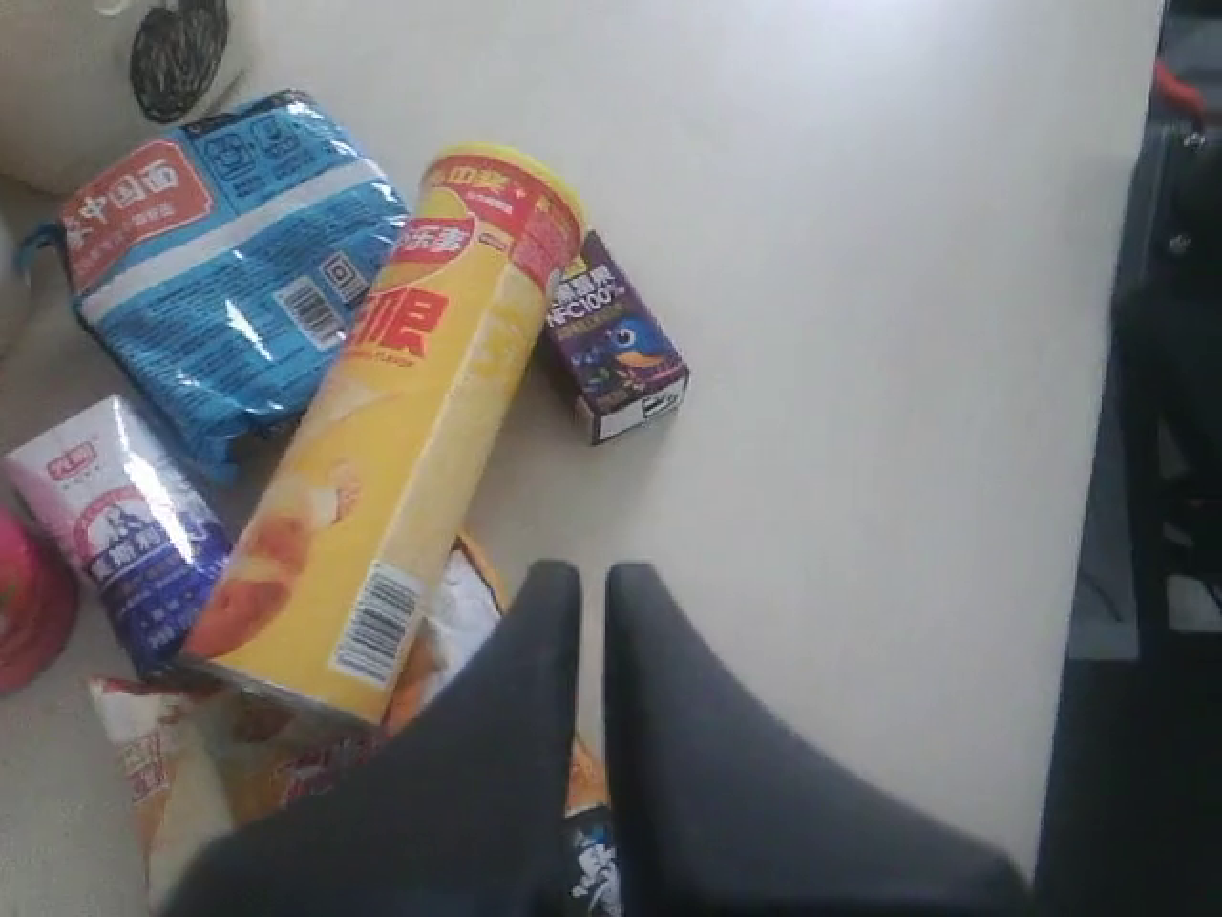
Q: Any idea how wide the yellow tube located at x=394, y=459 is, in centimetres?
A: 6.2 cm
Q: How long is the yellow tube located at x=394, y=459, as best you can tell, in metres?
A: 0.208 m
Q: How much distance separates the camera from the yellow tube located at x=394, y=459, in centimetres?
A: 31.0 cm
